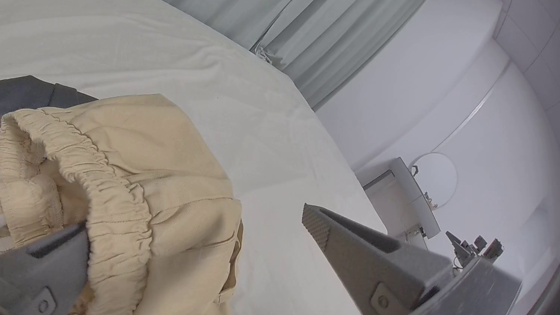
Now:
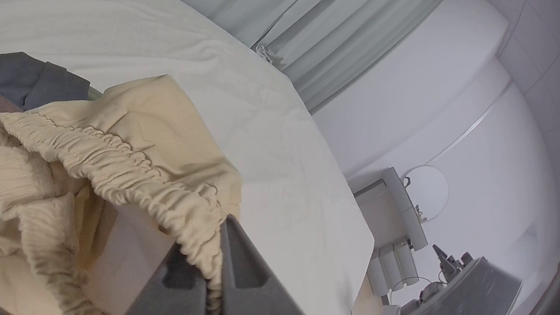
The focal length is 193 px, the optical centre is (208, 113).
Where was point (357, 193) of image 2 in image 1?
[366, 186]
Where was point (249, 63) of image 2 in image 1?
[250, 66]
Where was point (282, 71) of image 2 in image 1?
[283, 70]
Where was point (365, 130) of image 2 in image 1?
[369, 122]
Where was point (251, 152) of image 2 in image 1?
[261, 155]
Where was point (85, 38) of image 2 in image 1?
[90, 55]
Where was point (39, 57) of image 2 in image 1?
[47, 79]
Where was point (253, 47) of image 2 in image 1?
[252, 50]
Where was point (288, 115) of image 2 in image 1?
[292, 115]
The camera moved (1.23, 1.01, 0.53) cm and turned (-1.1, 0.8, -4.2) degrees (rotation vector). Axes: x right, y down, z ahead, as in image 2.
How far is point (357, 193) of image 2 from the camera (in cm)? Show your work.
Same point in image 1: (366, 186)
Lens distortion: too large to triangulate
Depth ≈ 188.6 cm
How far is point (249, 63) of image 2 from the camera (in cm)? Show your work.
Same point in image 1: (250, 66)
Lens distortion: small
Without the rotation = (250, 66) rotated by (1.1, -0.8, 4.2) degrees = (251, 65)
Disparity in x = 251 − 249 = 2 px, too small to triangulate
Depth ≈ 102.0 cm
